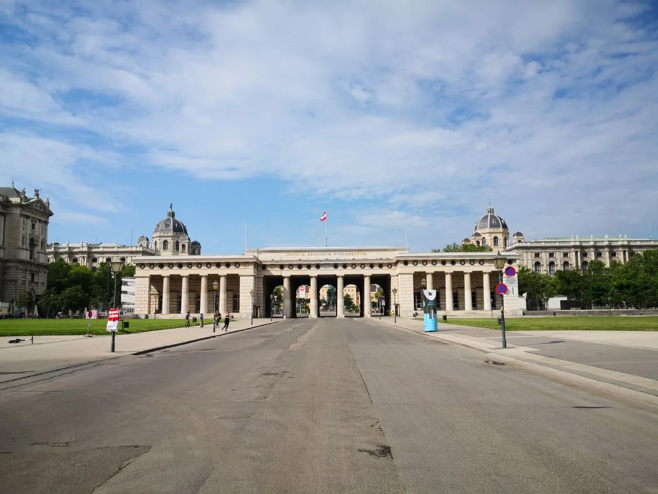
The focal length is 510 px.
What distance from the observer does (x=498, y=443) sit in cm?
723

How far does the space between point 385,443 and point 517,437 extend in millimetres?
2024

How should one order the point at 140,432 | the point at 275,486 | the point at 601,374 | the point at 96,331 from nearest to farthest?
1. the point at 275,486
2. the point at 140,432
3. the point at 601,374
4. the point at 96,331

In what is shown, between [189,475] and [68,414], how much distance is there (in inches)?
186

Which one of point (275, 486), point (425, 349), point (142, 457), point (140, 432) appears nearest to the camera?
point (275, 486)

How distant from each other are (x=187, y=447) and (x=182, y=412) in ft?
8.35

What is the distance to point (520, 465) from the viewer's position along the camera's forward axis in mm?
6242

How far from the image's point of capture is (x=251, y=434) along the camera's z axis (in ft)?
25.7

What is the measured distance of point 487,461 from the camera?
253 inches

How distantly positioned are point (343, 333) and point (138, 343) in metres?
16.8

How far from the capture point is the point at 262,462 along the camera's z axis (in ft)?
21.0

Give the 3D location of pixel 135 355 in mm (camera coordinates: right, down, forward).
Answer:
(-8334, 4682, 21938)

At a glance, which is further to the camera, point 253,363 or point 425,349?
point 425,349

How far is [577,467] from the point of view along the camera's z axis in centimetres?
618

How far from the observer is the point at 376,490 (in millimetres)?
5465

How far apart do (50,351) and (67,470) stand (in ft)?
61.0

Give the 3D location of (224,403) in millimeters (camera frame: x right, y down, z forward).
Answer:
(-2142, 3194, 10430)

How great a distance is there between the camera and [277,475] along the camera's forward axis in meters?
5.96

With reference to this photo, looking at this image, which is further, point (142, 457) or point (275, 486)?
point (142, 457)

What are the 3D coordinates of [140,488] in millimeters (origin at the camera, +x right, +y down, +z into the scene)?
(-2056, 2633, 5559)

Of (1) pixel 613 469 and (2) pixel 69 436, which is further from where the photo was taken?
(2) pixel 69 436

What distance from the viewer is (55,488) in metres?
5.53

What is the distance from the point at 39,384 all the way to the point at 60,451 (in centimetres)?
749
